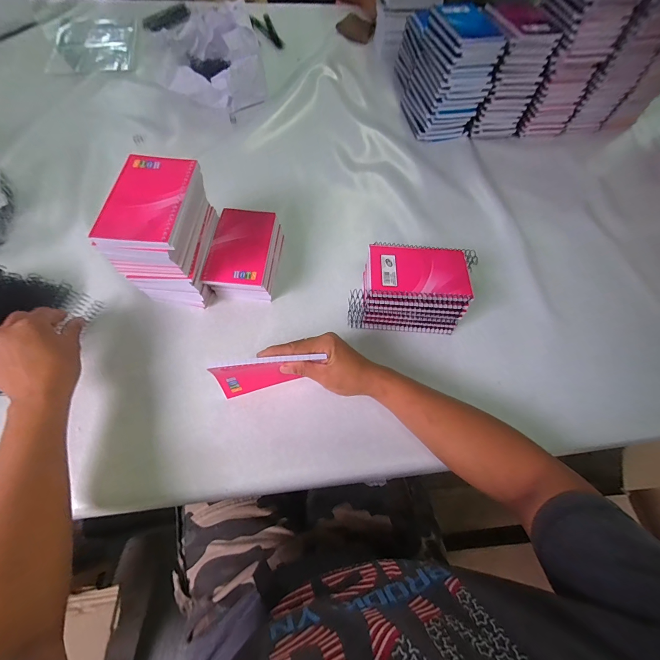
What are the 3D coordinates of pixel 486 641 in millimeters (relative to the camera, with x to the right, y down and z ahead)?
(108, 215, 214)

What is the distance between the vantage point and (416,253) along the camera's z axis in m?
0.421

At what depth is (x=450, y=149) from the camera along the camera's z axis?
628mm

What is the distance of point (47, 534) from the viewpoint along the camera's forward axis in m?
0.257

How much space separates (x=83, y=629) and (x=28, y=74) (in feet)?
3.493

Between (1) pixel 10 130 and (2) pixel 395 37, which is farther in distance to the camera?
(2) pixel 395 37

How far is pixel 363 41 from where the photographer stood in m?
0.819

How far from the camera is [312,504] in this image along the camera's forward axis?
47.7 cm

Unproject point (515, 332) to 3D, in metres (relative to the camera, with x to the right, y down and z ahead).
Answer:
(0.296, 0.004, 0.494)

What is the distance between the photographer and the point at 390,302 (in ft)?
1.303

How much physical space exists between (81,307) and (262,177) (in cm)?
39.1

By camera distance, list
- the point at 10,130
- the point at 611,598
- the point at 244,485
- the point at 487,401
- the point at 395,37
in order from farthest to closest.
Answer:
the point at 395,37 > the point at 10,130 > the point at 487,401 > the point at 244,485 > the point at 611,598

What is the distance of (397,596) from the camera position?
0.887ft

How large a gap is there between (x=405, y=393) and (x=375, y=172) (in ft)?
1.538

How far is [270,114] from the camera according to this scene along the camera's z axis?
66.7 cm

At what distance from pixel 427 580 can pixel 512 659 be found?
8.5cm

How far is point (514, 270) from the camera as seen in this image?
0.499 meters

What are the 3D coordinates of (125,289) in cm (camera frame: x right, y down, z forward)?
(-29.9, -5.9, 45.4)

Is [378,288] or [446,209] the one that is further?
[446,209]

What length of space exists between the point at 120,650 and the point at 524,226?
144.6 cm

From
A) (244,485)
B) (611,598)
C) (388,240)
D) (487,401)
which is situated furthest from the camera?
(388,240)

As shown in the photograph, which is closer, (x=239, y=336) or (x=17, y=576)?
(x=17, y=576)

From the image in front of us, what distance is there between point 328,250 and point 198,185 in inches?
8.71
